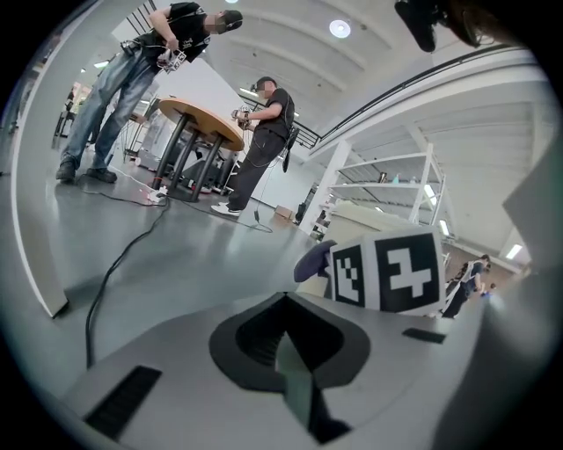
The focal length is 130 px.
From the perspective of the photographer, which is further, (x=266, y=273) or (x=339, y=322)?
(x=266, y=273)

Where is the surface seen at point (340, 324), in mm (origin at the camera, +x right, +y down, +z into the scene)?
(34, 58, 64)

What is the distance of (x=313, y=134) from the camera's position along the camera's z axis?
4.631 meters

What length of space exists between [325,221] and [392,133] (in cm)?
226.3

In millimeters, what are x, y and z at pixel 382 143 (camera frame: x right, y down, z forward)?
(2199, -1839, 2264)

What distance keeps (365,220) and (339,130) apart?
3640mm

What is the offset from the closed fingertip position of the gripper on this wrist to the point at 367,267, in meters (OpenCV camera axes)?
(0.049, -0.025, -0.030)

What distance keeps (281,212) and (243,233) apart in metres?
2.266

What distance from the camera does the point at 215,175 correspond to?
2.006 metres

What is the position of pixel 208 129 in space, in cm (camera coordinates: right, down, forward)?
(-73.9, -95.2, 103.3)

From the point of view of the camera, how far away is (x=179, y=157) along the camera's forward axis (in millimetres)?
1559

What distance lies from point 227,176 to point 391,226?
2.799 meters

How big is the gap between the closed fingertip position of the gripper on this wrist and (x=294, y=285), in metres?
0.586

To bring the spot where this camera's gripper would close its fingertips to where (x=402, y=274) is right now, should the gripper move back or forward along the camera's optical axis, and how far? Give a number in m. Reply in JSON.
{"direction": "back", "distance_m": 0.045}

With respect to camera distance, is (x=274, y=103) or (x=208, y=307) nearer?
(x=208, y=307)

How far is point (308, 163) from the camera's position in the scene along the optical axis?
513.8 cm

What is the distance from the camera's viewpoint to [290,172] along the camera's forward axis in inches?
227.59

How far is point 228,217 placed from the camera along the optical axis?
1.251 meters

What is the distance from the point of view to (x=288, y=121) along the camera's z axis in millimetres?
1161

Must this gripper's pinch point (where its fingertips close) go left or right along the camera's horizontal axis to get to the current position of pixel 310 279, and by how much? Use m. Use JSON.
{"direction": "right", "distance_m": 0.069}

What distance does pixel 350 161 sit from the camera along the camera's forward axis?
3366mm

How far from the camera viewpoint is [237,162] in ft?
7.980

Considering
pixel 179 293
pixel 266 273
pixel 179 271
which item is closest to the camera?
pixel 179 293

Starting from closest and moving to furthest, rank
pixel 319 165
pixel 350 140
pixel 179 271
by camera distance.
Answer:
pixel 179 271 < pixel 350 140 < pixel 319 165

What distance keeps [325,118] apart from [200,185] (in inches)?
278.81

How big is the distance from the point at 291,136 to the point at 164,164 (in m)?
1.244
